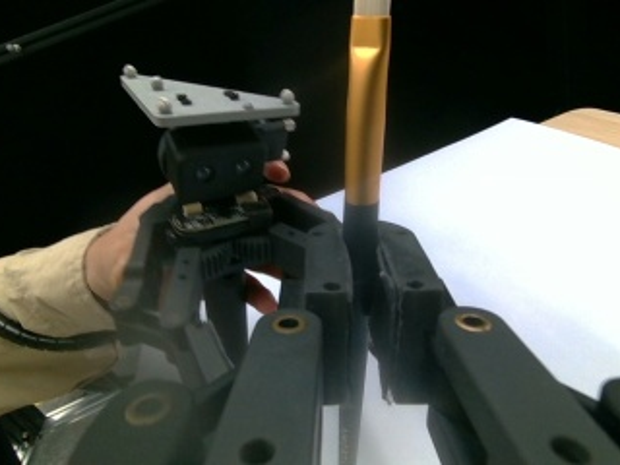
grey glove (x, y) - no grey glove in this image
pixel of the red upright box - no red upright box visible
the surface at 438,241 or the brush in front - the brush
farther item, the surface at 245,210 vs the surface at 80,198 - the surface at 80,198
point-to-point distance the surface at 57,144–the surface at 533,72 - 137.6 centimetres
